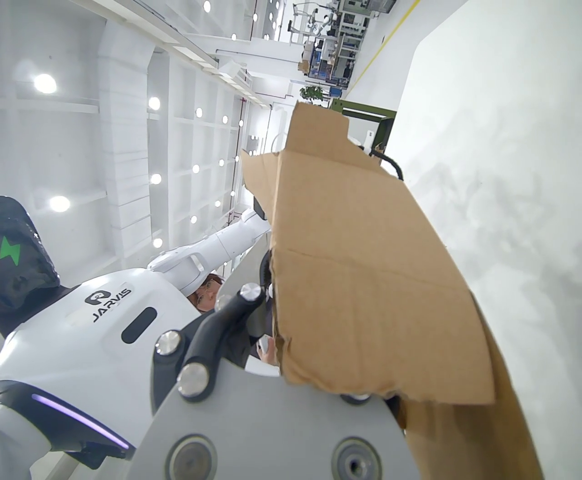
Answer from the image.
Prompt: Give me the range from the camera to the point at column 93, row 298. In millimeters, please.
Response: About 324 mm

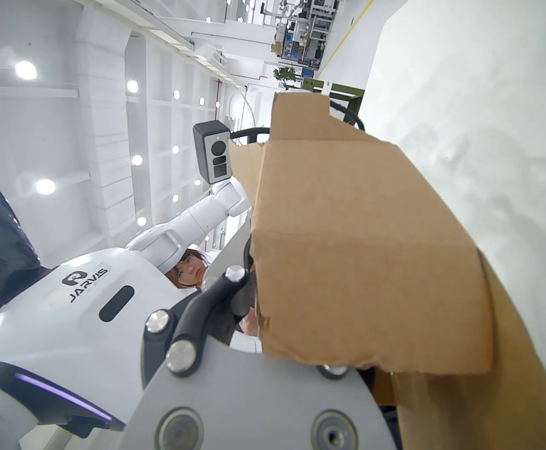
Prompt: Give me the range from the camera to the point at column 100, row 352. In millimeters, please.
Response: About 270 mm

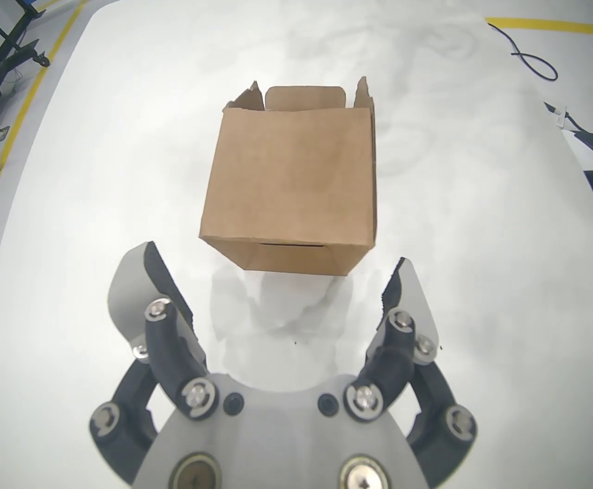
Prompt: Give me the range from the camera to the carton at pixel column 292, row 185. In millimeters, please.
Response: About 105 mm

